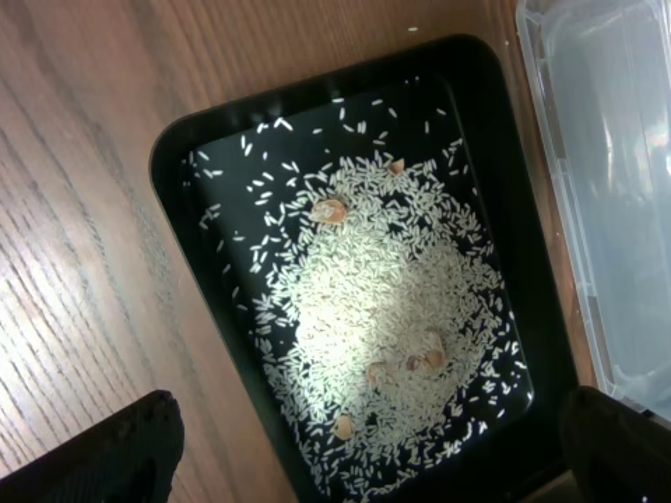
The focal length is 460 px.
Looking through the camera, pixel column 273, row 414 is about 0.272 metres away.
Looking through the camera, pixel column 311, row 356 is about 0.274 metres away.
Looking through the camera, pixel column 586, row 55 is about 0.293 metres away.
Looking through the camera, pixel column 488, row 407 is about 0.315 metres away.
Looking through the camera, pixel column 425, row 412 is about 0.300 metres away.
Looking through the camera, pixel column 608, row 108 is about 0.303 metres away.
